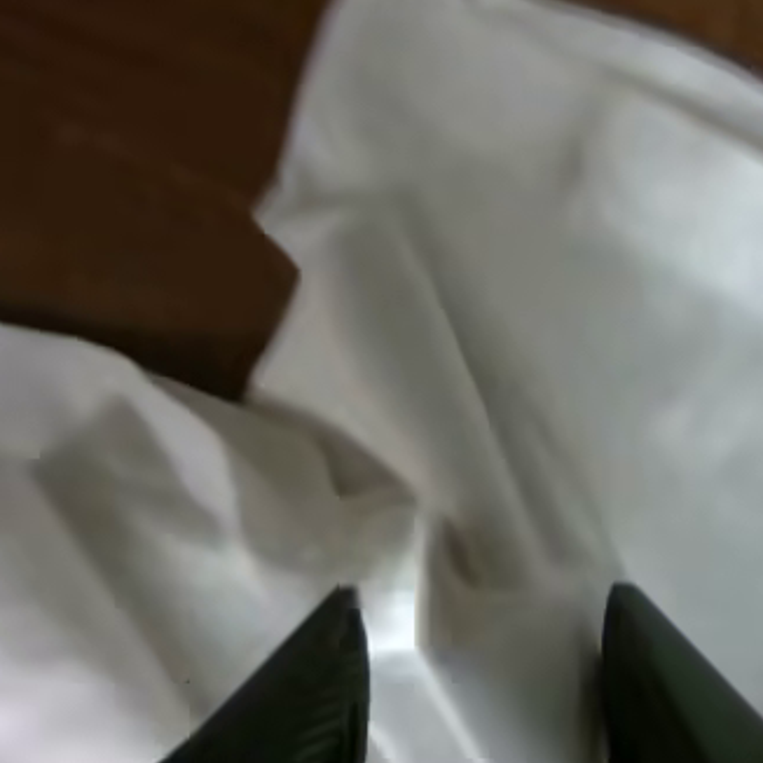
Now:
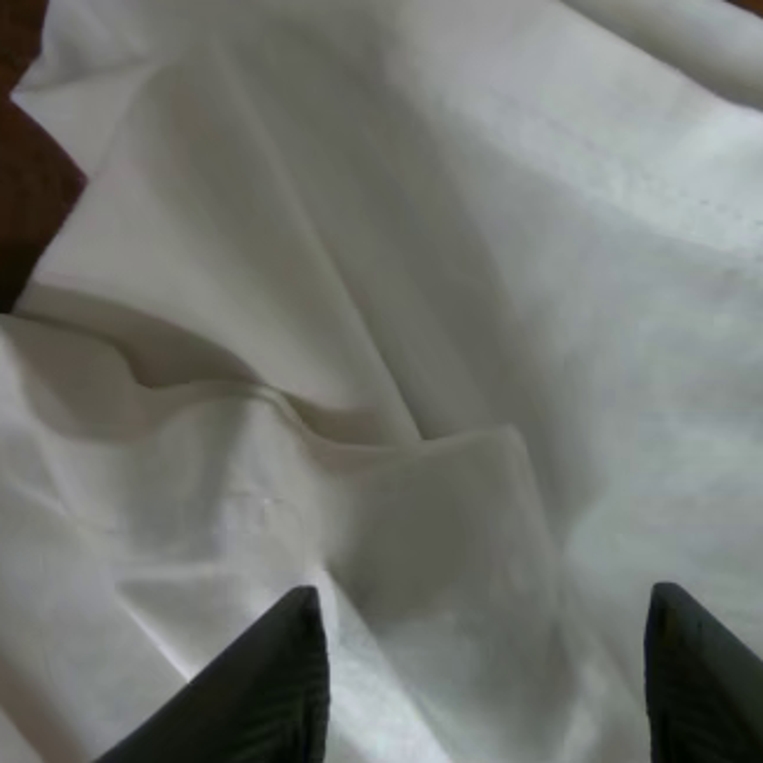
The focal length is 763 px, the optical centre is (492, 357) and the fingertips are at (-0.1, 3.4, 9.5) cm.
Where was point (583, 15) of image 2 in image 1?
[754, 149]
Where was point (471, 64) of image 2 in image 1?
[641, 192]
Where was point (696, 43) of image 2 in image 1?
out of view
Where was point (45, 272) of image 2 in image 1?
[261, 375]
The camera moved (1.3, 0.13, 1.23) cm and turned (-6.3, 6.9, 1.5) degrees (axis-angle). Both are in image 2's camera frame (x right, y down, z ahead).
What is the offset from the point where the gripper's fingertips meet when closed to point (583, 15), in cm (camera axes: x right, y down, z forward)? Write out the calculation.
Same point in image 1: (754, 149)
Lens distortion: small
Without the rotation = (754, 149) rotated by (6.3, -6.9, -1.5) degrees = (656, 59)
Disparity in x = 656 − 583 = 73 px
Pixels from centre = 656 − 492 = 164 px
Depth = (focal length × move right − pixels from centre × move ahead) ÷ disparity = (763 × 1.3 − 164 × 1.23) ÷ 73 = (991.9 − 201.72) ÷ 73 = 790.18 ÷ 73 = 10.8 cm
Right of the camera = (x − centre x) × depth ÷ focal length = (583 − 492) × 10.8 ÷ 763 = 1.3 cm
Down from the camera = (y − centre y) × depth ÷ focal length = (15 − 357) × 10.8 ÷ 763 = -4.8 cm
From the fingertips = (right, down, depth) − fingertips = (1.3, -4.8, 10.8) − (-0.1, 3.4, 9.5) = (1.4, -8.2, 1.3) cm
Between the fingers? no
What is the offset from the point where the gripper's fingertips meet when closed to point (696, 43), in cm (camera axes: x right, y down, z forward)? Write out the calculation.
Same point in image 1: out of view, so can't triangulate
Depth by eye ≈ 11.3 cm
Right of the camera = (x − centre x) × depth ÷ focal length = (696 − 492) × 11.3 ÷ 763 = 3.0 cm
Down from the camera = (y − centre y) × depth ÷ focal length = (43 − 357) × 11.3 ÷ 763 = -4.7 cm
From the fingertips = (right, down, depth) − fingertips = (3.0, -4.7, 11.3) − (-0.1, 3.4, 9.5) = (3.1, -8.1, 1.8) cm
Between the fingers? no
